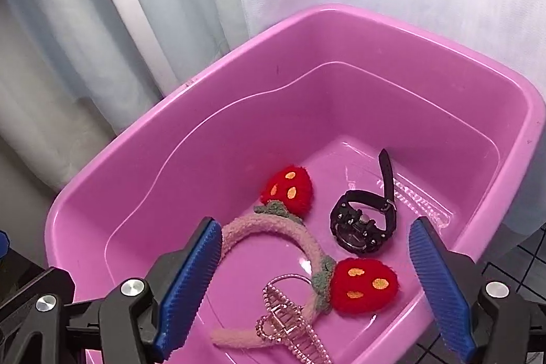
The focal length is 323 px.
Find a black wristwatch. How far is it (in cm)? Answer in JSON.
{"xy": [361, 226], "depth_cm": 29.8}
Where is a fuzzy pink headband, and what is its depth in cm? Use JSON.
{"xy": [261, 226], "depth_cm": 34.5}
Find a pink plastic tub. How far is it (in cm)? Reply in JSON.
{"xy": [209, 95], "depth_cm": 27.6}
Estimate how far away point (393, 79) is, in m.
0.305
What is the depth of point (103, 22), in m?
0.348
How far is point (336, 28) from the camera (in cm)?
31.2
